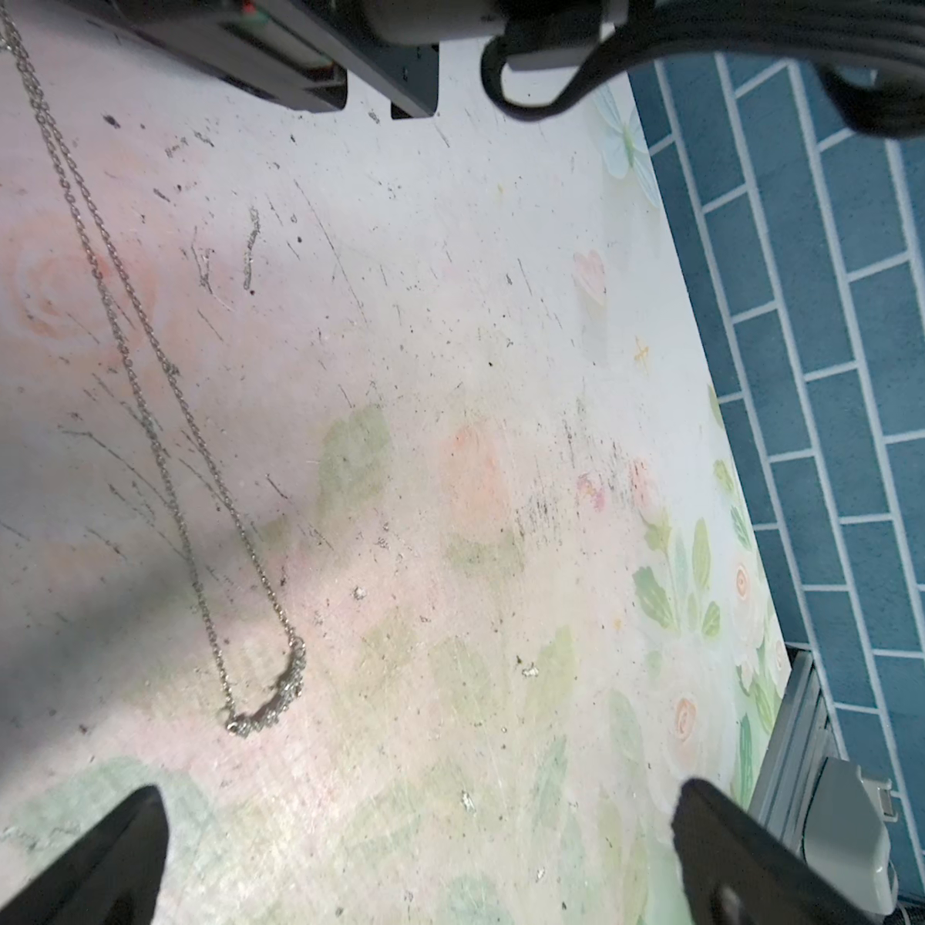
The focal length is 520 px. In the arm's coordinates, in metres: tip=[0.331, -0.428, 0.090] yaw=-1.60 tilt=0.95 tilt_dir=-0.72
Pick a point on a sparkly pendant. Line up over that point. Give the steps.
Sparkly pendant: pixel (292, 684)
Spot straight below the gripper: (249, 727)
Offset right in the image ≈ 0.012 m
Offset up in the image ≈ 0.010 m
Image right, in the arm's axes = (cos(yaw), sin(yaw)) = (cos(-1.60), sin(-1.60)) = (-0.029, -1.000)
Image up, in the arm's axes = (-sin(yaw), cos(yaw)) = (1.000, -0.029)
Move = offset right × image right + offset up × image up = 0.012 × (-0.029, -1.000) + 0.010 × (1.000, -0.029) = (0.010, -0.012) m
New position = tip + move = (0.331, -0.428) + (0.010, -0.012) = (0.341, -0.440) m
Distance to move = √(0.010² + (-0.012)²) = 0.016 m
Already lined up (within 0.02 m)? 0.016 < 0.02, so yes
